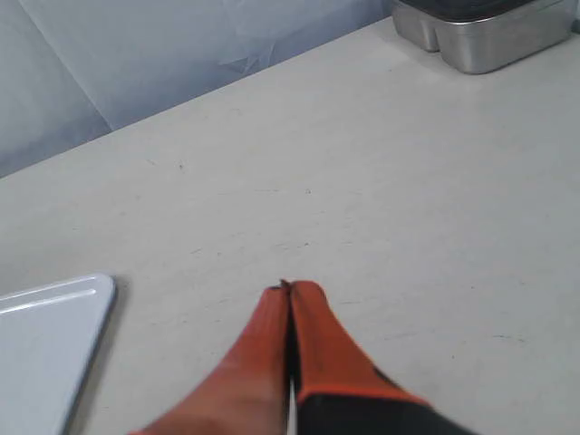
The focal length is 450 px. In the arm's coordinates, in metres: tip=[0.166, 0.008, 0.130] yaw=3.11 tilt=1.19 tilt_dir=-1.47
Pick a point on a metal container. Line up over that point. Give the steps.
Metal container: pixel (480, 31)
Spot straight below the gripper: below the picture
Error right in the picture ≈ 0.153 m
Error up in the picture ≈ 0.356 m
Picture right, in the arm's axes = (cos(yaw), sin(yaw)) = (cos(3.11), sin(3.11)) = (-1.000, 0.032)
Picture up, in the arm's axes = (-sin(yaw), cos(yaw)) = (-0.032, -1.000)
Move = error right · picture right + error up · picture up = 0.153 · (-1.000, 0.032) + 0.356 · (-0.032, -1.000) = (-0.164, -0.351) m
Target = tip + move = (0.166, 0.008) + (-0.164, -0.351) = (0.002, -0.343) m
Distance to move = √((-0.164)² + (-0.351)²) = 0.387 m
Lined up before the move (within 0.02 m)? 0.387 ≥ 0.02, so no
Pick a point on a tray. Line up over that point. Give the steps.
Tray: pixel (54, 317)
Spot straight below the gripper: below the picture
Error right in the picture ≈ -0.262 m
Error up in the picture ≈ 0.149 m
Picture right, in the arm's axes = (cos(yaw), sin(yaw)) = (cos(3.11), sin(3.11)) = (-1.000, 0.032)
Picture up, in the arm's axes = (-sin(yaw), cos(yaw)) = (-0.032, -1.000)
Move = error right · picture right + error up · picture up = -0.262 · (-1.000, 0.032) + 0.149 · (-0.032, -1.000) = (0.257, -0.157) m
Target = tip + move = (0.166, 0.008) + (0.257, -0.157) = (0.423, -0.149) m
Distance to move = √(0.257² + (-0.157)²) = 0.301 m
Lined up before the move (within 0.02 m)? 0.301 ≥ 0.02, so no
